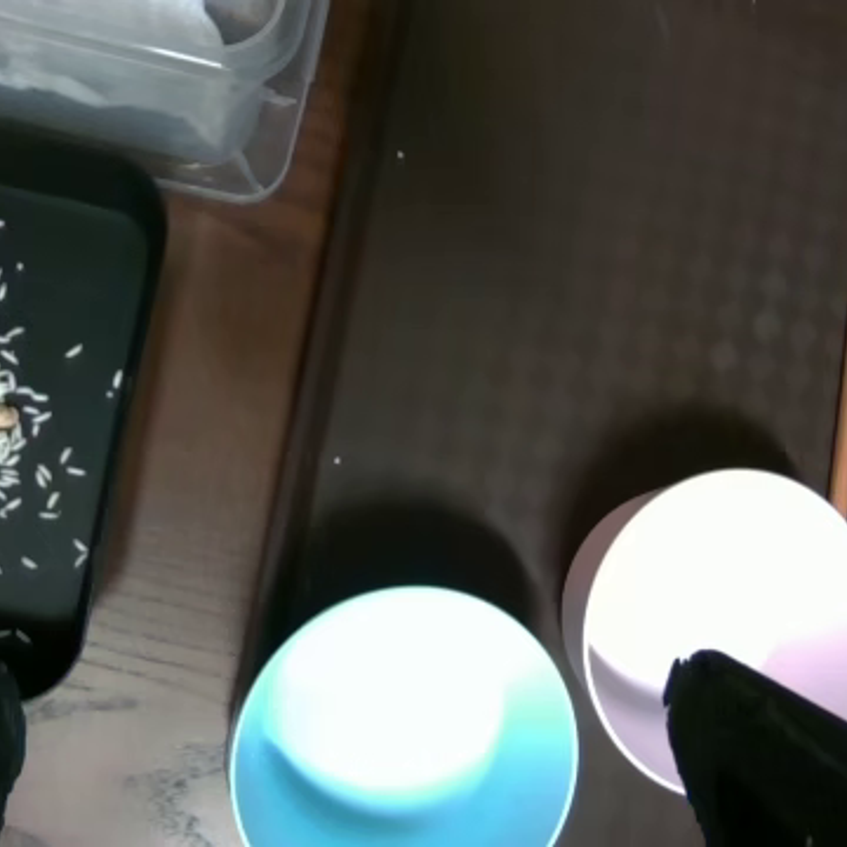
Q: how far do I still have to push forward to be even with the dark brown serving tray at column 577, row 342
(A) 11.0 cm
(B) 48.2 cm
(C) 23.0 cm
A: C
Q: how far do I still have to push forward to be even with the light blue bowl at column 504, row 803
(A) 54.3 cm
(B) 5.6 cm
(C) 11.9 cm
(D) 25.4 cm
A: C
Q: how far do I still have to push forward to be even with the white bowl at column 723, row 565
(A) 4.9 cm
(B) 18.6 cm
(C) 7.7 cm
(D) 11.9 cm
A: B
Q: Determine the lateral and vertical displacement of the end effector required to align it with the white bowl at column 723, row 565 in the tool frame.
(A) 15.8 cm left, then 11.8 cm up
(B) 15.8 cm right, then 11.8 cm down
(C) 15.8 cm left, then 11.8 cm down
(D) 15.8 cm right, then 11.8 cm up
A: B
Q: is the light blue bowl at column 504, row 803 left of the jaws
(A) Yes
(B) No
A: B
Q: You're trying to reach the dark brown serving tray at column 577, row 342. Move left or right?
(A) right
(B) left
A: A
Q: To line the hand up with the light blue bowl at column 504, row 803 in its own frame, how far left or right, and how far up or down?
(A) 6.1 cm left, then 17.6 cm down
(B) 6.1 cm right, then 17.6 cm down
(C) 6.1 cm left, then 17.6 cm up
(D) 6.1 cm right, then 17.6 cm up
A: B
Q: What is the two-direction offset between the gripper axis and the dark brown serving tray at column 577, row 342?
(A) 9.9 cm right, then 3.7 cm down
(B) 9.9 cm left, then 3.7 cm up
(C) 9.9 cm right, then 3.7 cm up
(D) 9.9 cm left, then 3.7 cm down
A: A
